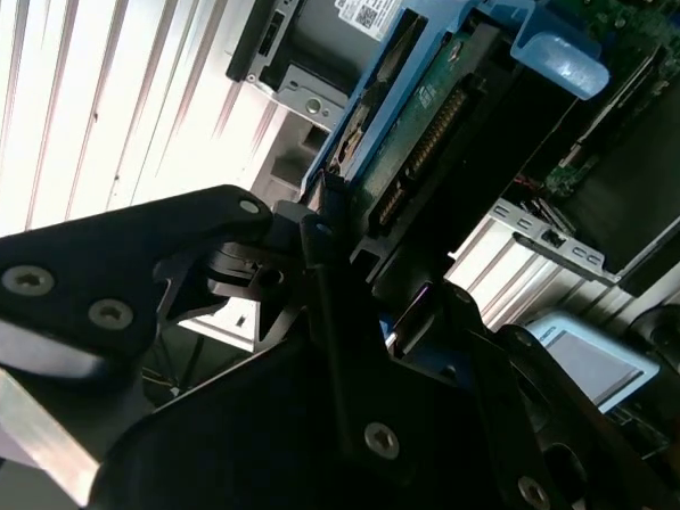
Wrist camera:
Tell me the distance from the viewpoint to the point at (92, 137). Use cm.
Depth: 47.9 centimeters.
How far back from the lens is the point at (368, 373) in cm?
7.6 centimeters from the camera.
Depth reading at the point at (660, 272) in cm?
35.6 centimeters from the camera.
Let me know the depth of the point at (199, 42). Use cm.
42.7 centimeters or so.
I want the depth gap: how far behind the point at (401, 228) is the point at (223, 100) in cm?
Around 33.2 centimeters deeper.
